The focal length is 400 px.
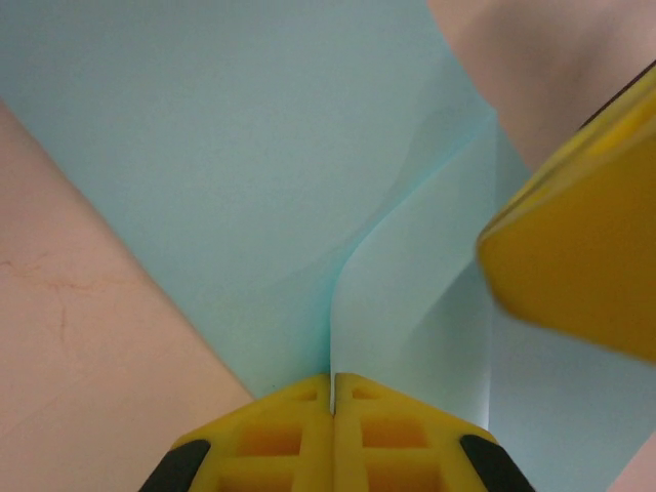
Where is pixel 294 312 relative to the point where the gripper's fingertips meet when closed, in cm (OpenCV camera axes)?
(-0.9, -1.9, 0.1)

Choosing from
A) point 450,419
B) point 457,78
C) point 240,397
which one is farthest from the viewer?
point 457,78

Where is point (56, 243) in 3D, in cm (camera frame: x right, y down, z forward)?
(-5.5, 0.0, 8.0)

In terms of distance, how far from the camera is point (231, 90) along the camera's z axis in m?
0.093

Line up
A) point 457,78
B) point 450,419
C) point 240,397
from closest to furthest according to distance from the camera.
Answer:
point 450,419 → point 240,397 → point 457,78

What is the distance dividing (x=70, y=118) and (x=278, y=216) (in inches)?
1.87

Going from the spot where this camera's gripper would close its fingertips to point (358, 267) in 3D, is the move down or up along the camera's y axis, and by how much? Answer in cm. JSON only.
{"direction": "up", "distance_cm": 3.0}

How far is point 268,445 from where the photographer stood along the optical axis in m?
0.073

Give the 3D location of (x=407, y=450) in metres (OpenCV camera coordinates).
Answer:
(0.012, 0.031, 0.061)

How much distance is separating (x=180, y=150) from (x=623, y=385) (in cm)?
14.7

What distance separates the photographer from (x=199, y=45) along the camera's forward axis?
9.1 centimetres

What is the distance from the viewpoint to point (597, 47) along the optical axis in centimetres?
13.2

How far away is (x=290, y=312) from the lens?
94 millimetres

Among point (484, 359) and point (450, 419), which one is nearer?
point (450, 419)

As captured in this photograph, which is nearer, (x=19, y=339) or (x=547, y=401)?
(x=19, y=339)

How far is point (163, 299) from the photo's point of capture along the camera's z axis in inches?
3.38

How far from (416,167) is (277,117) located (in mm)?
39

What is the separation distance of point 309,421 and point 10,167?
0.075 m

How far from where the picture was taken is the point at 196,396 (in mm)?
87

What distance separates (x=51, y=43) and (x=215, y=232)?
0.051m

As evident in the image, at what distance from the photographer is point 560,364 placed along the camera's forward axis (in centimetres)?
11.9

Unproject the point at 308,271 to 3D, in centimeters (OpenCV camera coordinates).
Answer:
(-0.5, 0.6, 9.6)

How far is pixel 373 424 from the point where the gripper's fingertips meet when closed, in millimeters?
23

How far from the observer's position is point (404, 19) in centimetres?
10.9

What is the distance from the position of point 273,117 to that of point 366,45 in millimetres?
33

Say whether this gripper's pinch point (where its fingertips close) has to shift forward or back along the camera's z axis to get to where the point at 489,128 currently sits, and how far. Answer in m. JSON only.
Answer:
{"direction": "forward", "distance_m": 0.023}
